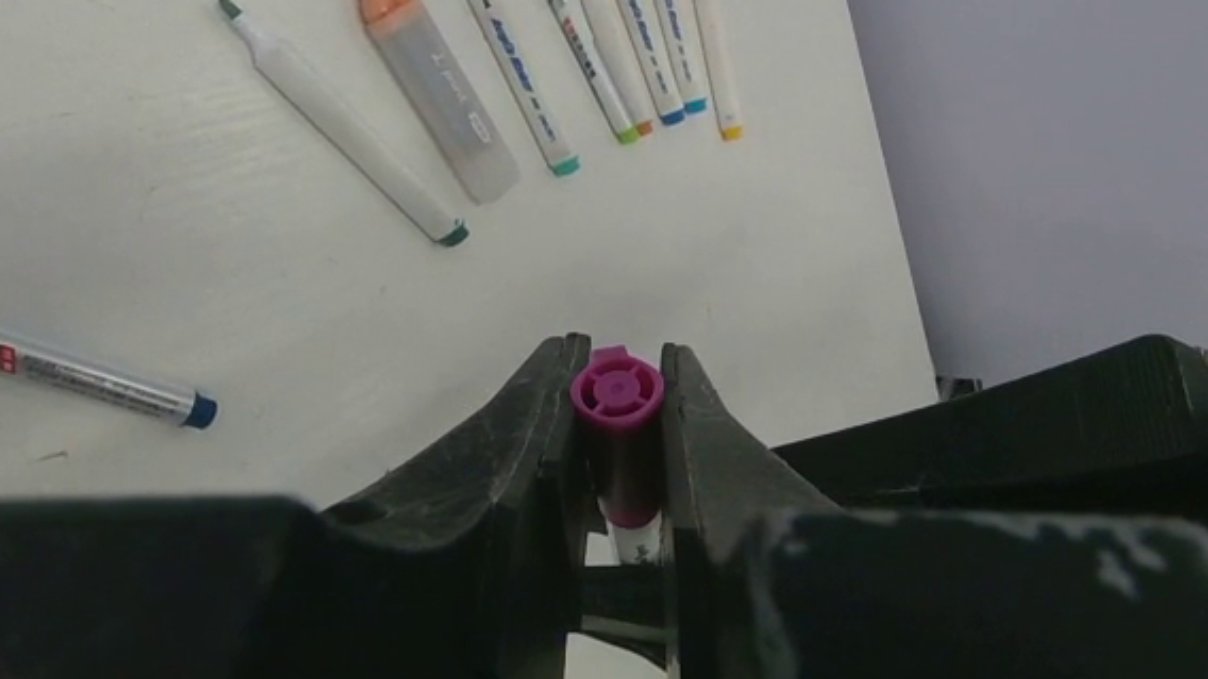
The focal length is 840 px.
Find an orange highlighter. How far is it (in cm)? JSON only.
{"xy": [398, 22], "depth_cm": 29.0}
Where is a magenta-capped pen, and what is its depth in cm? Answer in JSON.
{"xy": [615, 392], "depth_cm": 11.6}
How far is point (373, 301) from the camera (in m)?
0.286
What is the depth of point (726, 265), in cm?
46.6
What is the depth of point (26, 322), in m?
0.204
